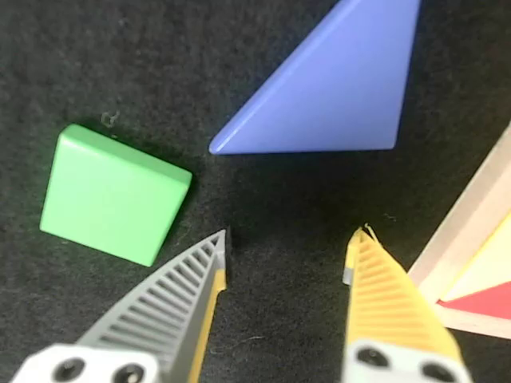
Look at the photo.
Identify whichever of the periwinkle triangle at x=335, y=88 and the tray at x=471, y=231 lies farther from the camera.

tray

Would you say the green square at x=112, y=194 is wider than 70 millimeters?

No.

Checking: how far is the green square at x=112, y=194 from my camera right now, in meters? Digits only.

0.102

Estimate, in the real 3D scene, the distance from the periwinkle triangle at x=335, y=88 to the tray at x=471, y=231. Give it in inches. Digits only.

2.6

